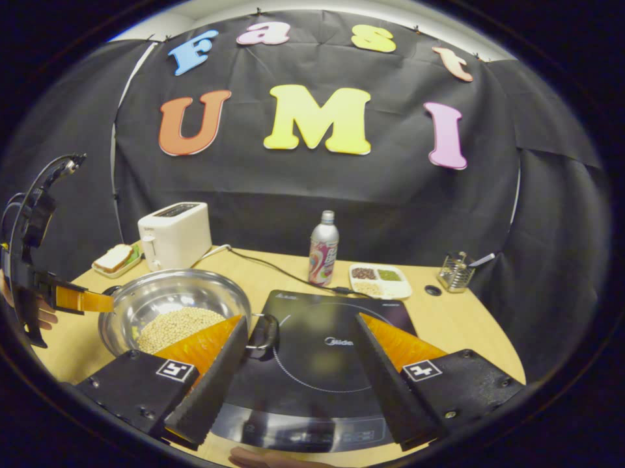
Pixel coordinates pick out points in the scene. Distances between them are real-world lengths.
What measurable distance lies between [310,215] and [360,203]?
18.2cm

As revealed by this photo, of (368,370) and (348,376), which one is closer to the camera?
(368,370)

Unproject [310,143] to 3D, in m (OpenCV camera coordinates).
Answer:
(-0.003, -0.358, 0.668)

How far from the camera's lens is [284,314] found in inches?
13.52

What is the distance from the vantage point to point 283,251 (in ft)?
2.597

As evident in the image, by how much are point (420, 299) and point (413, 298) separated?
0.067 feet

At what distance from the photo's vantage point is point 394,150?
65.4 centimetres

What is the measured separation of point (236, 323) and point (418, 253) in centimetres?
79.0

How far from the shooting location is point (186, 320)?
0.295 meters

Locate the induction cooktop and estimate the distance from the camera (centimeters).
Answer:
[322, 351], 26.3 centimeters

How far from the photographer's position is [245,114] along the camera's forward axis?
24.19 inches

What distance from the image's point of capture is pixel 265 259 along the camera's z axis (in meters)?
0.620

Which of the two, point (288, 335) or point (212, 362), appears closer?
point (212, 362)

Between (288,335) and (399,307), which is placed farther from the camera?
(399,307)

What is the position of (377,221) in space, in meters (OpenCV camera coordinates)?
(0.235, -0.053, 0.735)

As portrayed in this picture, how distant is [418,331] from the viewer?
341 millimetres

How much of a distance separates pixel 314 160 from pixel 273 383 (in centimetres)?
70.2

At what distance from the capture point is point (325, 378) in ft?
0.694
